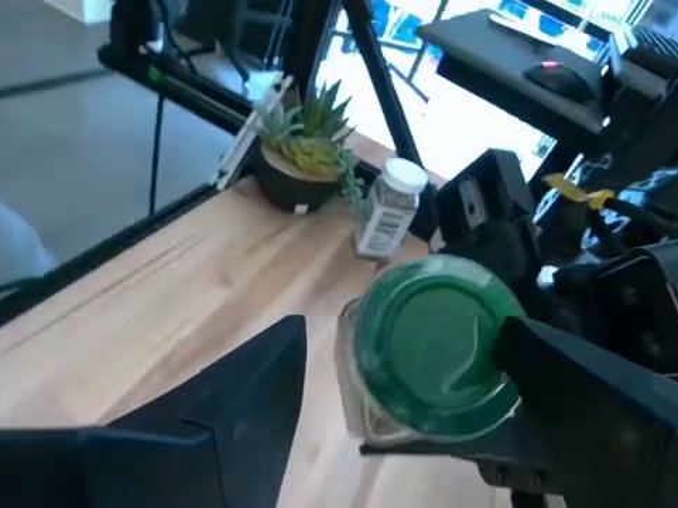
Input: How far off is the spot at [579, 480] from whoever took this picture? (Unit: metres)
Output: About 0.076 metres.
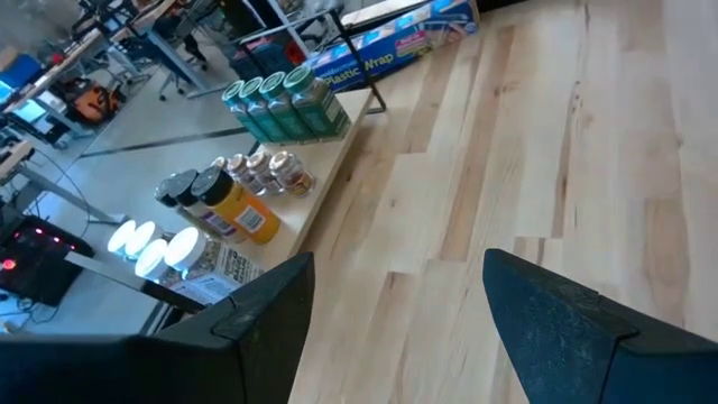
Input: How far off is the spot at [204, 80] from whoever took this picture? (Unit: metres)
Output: About 3.864 metres.
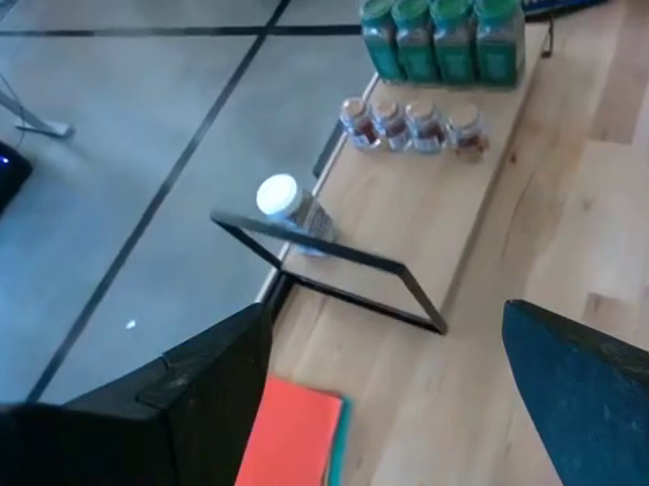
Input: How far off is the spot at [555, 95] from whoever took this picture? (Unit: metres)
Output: About 0.531 metres.
